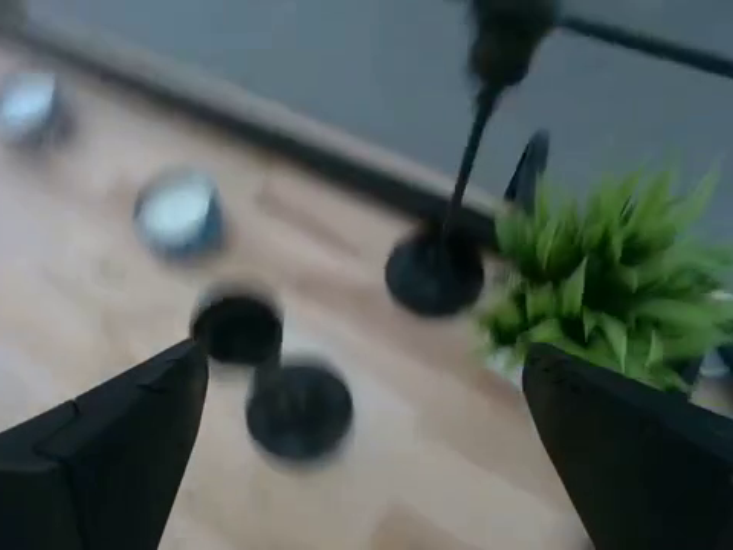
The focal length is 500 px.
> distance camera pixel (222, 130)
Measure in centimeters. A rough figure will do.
41 cm
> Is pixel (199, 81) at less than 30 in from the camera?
Yes
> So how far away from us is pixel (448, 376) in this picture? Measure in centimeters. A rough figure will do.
33 cm
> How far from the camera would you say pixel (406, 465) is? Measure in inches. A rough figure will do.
12 in
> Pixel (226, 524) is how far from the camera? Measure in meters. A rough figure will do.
0.29 m
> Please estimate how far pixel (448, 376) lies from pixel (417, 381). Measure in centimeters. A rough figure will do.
2 cm
